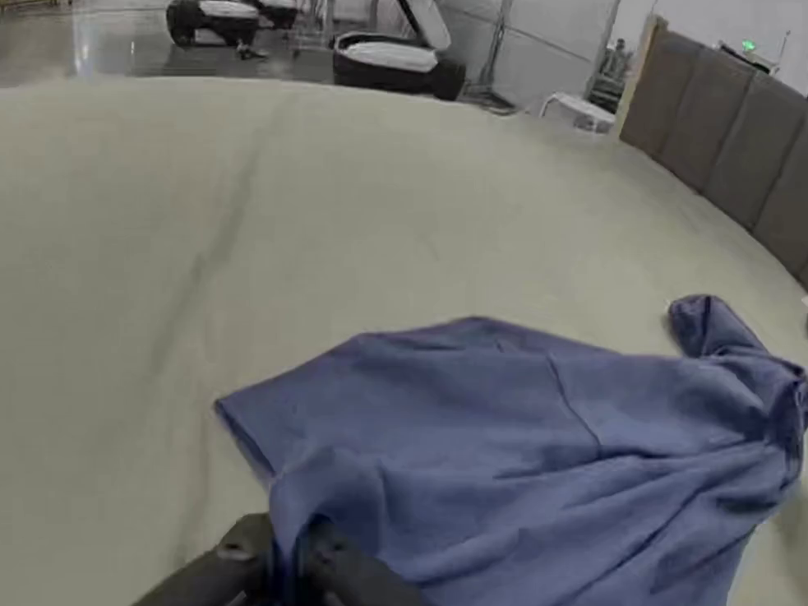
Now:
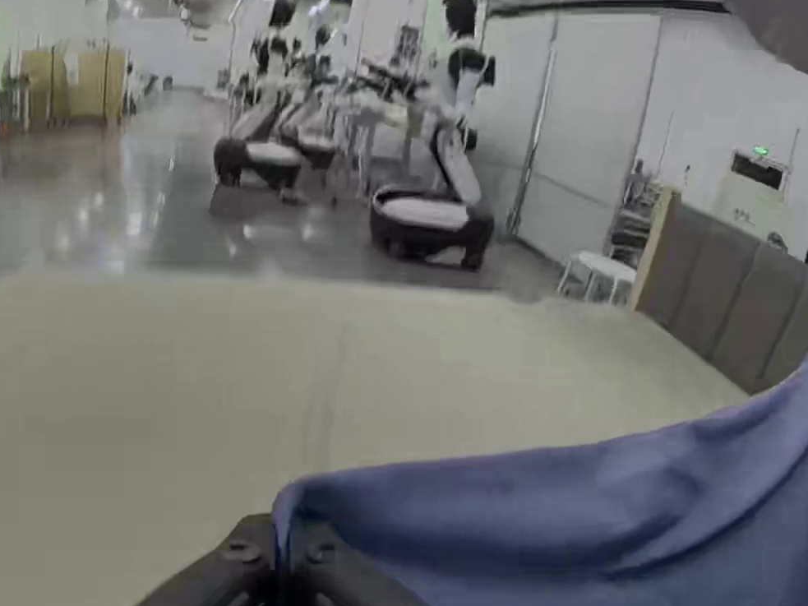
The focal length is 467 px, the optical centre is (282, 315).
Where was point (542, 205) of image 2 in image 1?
[517, 61]
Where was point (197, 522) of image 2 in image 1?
[65, 282]
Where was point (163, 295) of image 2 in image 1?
[78, 98]
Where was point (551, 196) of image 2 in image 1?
[526, 52]
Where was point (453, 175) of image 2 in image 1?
[420, 20]
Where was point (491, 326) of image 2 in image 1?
[456, 124]
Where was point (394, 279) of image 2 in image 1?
hidden
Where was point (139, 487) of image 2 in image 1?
[5, 254]
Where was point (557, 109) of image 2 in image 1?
out of view
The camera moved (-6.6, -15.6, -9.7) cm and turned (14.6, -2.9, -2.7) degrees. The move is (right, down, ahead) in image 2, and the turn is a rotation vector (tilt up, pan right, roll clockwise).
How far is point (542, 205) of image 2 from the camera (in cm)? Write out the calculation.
Match in image 1: (517, 61)
Lens distortion: too large to triangulate
Depth by eye ≈ 297.0 cm
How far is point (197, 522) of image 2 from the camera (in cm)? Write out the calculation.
Match in image 1: (65, 282)
Lens distortion: too large to triangulate
Depth by eye ≈ 43.9 cm
